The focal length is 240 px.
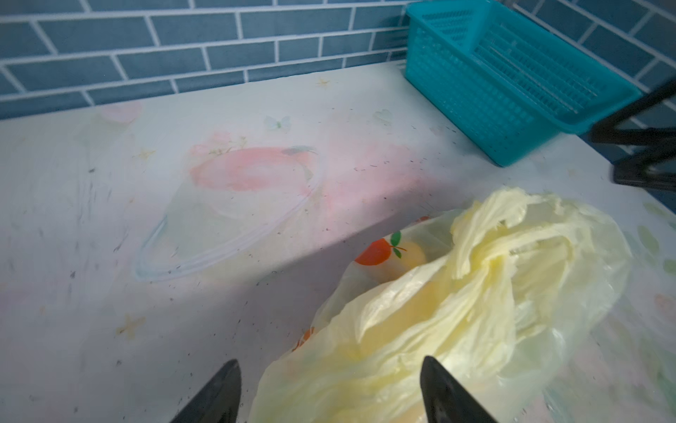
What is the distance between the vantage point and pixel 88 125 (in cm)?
34.6

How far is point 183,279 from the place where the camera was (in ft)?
0.857

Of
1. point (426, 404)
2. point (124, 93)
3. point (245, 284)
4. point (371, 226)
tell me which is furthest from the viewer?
point (124, 93)

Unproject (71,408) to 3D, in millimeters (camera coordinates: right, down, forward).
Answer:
(-217, 139, 197)

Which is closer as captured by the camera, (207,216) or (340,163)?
(207,216)

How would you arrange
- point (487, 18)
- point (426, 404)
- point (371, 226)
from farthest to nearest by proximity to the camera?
point (487, 18)
point (371, 226)
point (426, 404)

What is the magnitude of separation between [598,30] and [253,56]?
2.285 feet

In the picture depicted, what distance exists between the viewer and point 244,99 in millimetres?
410

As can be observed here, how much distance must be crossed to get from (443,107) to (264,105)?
1.127ft

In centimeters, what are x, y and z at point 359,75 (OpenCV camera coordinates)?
(6.2, -30.2, 49.9)

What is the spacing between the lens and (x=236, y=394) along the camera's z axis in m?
0.087

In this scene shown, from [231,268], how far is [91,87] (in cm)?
34.8

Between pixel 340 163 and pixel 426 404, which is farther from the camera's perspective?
pixel 340 163

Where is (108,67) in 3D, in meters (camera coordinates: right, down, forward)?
(-0.322, -0.221, 0.346)

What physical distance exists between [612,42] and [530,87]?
0.156 meters

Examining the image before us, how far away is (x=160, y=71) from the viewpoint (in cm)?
37.9

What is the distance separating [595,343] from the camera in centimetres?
29.4

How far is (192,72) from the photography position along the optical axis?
404 millimetres

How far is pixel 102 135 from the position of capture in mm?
341

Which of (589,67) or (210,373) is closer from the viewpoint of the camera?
(210,373)

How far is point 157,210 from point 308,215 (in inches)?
7.41

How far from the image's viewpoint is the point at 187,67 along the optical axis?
39.3 centimetres

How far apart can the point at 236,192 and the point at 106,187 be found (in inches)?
6.35
